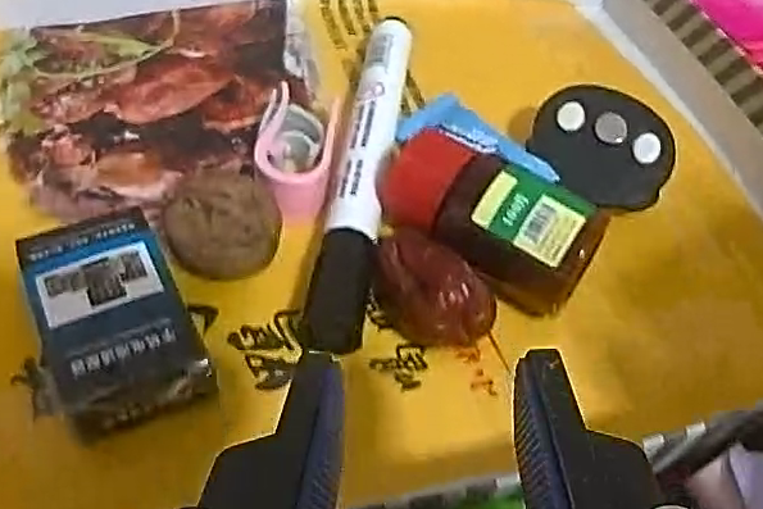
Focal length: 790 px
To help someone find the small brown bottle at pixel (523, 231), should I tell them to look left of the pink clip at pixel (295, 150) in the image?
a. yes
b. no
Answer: b.
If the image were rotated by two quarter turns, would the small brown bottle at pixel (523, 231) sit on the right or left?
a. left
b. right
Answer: a.
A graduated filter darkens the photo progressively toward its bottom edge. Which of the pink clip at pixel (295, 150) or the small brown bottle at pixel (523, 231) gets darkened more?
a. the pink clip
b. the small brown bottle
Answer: b.
